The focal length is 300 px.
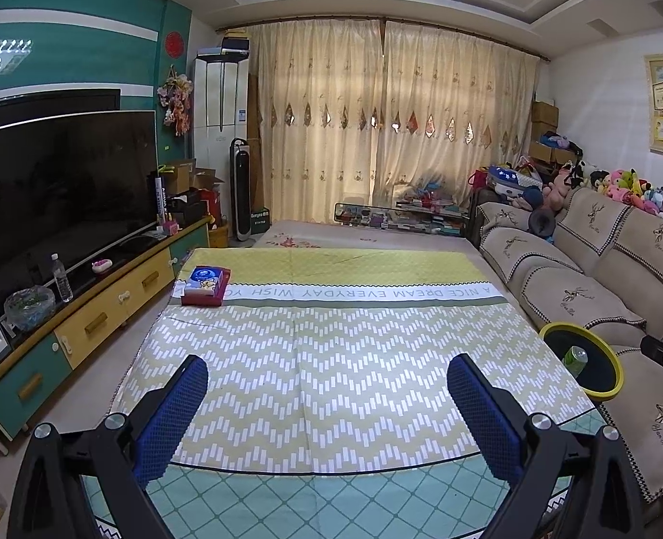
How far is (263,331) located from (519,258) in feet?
5.709

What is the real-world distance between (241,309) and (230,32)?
280.8 centimetres

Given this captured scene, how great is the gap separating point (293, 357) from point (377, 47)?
3.074 m

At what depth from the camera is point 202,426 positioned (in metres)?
0.250

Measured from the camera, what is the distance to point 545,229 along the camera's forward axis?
189.5cm

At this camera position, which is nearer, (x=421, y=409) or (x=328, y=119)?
(x=421, y=409)

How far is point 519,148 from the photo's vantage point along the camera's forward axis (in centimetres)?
245.5

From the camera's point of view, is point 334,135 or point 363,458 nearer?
point 363,458

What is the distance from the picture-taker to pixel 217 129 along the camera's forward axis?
2.330 meters

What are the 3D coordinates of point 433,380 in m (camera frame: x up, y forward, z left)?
(-0.136, 0.330, -0.126)

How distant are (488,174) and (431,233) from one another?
0.799 meters

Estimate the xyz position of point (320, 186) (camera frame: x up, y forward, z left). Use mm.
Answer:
(870, 3002, 113)

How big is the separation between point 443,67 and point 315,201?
1.992 m

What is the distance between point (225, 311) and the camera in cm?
43.6

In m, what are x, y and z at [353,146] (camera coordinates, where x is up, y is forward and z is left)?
(1.265, 2.860, -0.227)

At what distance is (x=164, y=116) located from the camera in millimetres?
1941

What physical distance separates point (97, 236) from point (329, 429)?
1.819m

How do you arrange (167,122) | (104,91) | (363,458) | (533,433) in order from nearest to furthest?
1. (533,433)
2. (363,458)
3. (104,91)
4. (167,122)

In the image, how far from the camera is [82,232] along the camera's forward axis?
123.8 cm

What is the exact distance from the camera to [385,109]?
2628 millimetres

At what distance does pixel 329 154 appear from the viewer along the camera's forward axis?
9.464 ft

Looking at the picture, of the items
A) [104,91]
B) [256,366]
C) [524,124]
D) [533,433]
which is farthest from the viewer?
[524,124]
